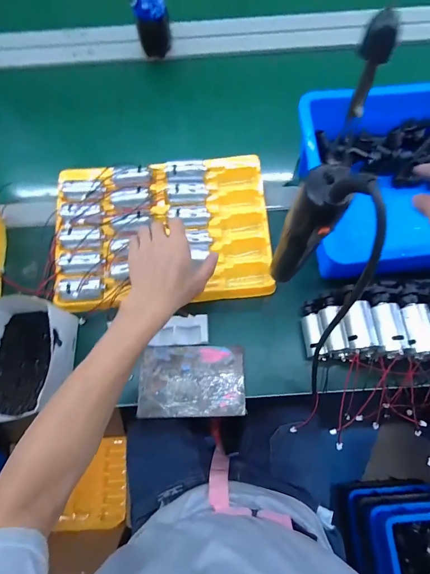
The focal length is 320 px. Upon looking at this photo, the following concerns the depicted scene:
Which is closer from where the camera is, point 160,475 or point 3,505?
point 3,505

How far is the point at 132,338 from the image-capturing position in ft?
1.086

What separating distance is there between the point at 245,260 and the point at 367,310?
0.195m

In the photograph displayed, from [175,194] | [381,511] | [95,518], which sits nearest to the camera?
[175,194]

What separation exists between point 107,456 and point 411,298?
955 millimetres

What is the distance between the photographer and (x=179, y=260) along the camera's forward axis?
1.238 feet

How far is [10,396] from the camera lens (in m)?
0.425

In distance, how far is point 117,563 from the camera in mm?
315

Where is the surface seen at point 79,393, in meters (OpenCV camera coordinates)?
(-0.130, 0.105, 0.302)

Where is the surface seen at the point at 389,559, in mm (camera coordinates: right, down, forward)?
(395, 619, 629)

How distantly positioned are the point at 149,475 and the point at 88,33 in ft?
2.855

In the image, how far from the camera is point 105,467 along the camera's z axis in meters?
0.931

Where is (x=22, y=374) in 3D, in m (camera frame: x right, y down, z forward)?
(-0.267, 0.125, 0.442)

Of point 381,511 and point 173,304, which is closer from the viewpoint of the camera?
point 173,304

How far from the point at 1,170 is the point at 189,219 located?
0.676 m

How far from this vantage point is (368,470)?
3.437 ft

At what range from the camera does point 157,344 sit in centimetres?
45.7

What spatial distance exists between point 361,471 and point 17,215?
122.5 cm

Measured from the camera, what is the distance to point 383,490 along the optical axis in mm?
817

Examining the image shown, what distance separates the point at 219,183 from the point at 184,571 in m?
0.522

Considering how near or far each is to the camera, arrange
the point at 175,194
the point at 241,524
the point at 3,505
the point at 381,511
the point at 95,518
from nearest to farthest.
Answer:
the point at 3,505 → the point at 241,524 → the point at 175,194 → the point at 381,511 → the point at 95,518

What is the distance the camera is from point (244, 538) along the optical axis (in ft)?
1.108

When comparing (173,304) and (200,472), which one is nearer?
(173,304)
